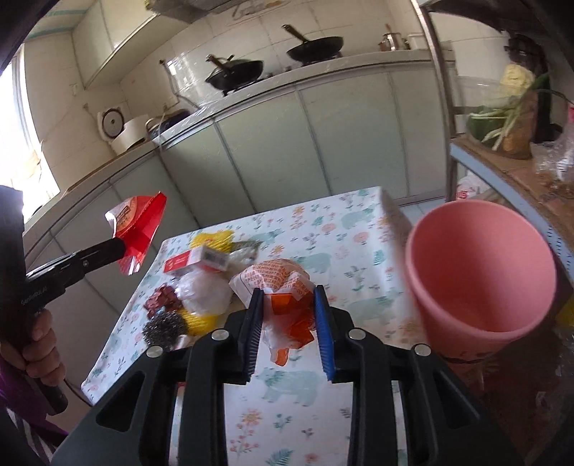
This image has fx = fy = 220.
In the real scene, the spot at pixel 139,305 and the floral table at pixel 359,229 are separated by 43.2 centimetres, point to point.
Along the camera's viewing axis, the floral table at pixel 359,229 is 31.8 centimetres out.
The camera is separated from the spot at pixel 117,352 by 26.6 centimetres.
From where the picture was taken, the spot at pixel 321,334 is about 8.7 centimetres away.
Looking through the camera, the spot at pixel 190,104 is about 128.0 centimetres away.
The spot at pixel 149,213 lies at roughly 16.2 centimetres from the camera.
